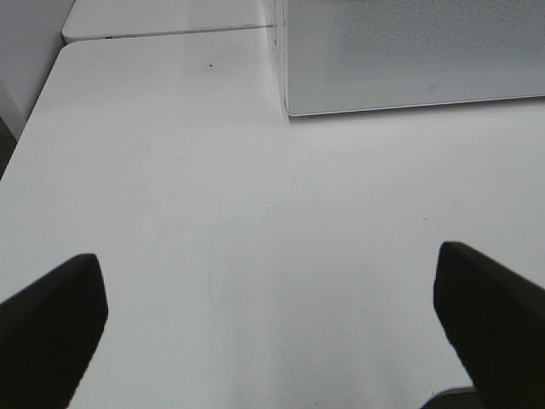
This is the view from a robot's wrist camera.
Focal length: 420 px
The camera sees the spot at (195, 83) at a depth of 61 cm.
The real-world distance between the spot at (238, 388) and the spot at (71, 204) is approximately 28 cm.
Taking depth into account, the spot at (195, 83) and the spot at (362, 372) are 44 cm apart.
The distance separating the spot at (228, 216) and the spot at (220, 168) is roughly 7 cm.
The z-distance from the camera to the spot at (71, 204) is 48 cm.
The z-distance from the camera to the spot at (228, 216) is 46 cm.
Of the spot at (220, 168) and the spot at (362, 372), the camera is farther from the spot at (220, 168).
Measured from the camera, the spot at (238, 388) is 35 cm away.
